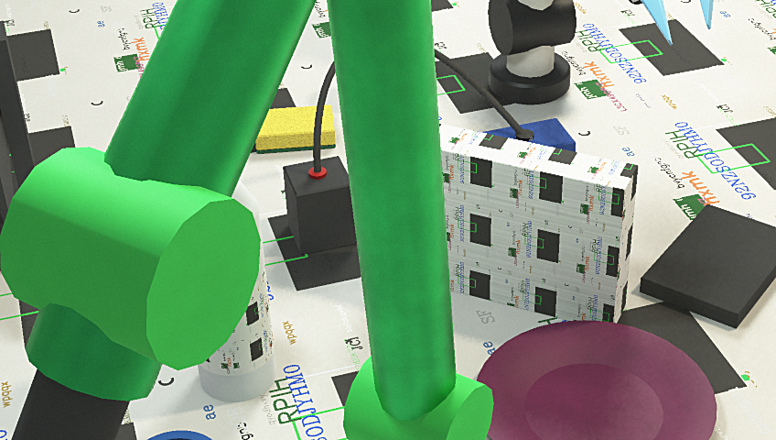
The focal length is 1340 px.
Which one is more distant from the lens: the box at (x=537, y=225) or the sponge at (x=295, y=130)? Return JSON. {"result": "sponge"}
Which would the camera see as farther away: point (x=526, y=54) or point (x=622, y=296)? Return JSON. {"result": "point (x=526, y=54)"}
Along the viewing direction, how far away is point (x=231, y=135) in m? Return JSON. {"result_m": 0.73}
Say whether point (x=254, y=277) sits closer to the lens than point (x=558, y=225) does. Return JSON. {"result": true}
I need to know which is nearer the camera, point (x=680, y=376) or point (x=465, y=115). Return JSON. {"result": "point (x=680, y=376)"}
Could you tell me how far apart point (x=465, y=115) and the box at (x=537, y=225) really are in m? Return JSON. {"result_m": 0.49}
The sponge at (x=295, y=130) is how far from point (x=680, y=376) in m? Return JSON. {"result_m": 0.69}
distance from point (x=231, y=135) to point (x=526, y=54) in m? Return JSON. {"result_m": 1.31}
